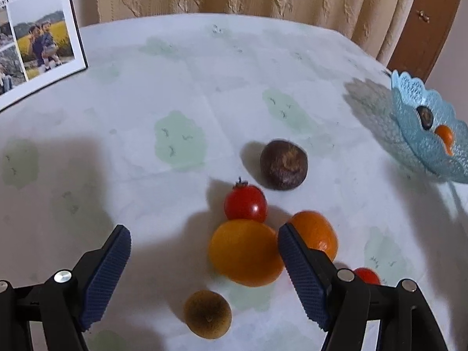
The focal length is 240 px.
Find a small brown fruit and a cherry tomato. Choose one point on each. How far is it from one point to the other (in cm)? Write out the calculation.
Small brown fruit: at (283, 160), depth ≈ 17.2 cm
Cherry tomato: at (246, 203), depth ≈ 14.6 cm
Difference across the image ≈ 4.2 cm
Depth difference = 17.2 - 14.6 = 2.6 cm
Distance = √(difference across the image² + depth difference²) = √(4.2² + 2.6²) = 4.9 cm
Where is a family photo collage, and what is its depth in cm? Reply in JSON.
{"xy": [21, 30], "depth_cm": 19.1}
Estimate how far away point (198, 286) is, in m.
0.132
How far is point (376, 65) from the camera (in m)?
0.402
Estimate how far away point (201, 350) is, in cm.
10.6
